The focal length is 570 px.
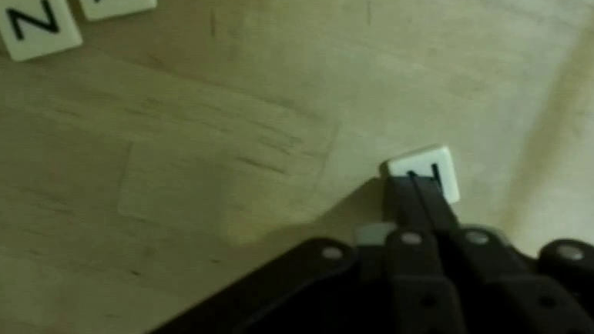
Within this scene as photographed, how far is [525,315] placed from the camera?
93mm

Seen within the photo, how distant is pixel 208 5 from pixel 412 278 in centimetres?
9.2

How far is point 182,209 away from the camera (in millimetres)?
173

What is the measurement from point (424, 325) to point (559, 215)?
0.11m

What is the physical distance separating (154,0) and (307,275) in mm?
85

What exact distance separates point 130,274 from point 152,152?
4.2 cm

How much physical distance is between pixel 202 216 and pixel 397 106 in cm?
6.8

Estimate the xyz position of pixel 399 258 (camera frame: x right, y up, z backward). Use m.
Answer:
(0.022, -0.019, -0.119)

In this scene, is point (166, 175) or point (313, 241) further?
point (166, 175)

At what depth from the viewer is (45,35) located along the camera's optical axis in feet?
0.49

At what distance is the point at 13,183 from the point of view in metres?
0.17

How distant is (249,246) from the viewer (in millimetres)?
179

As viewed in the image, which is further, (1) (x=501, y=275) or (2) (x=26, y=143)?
(2) (x=26, y=143)

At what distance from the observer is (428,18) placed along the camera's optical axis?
0.515 ft

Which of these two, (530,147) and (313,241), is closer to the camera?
(313,241)

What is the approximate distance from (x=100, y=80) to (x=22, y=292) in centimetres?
7.4

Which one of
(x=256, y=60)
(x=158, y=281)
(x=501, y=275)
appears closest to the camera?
(x=501, y=275)

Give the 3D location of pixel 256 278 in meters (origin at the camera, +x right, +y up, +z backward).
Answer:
(-0.008, -0.022, -0.112)

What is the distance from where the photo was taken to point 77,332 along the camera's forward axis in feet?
0.61

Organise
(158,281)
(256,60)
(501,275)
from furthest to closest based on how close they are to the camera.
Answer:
(158,281), (256,60), (501,275)

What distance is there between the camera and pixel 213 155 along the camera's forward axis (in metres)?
0.17

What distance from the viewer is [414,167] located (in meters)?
0.17

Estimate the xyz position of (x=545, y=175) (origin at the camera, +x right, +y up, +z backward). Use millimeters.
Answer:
(77, -2, -175)
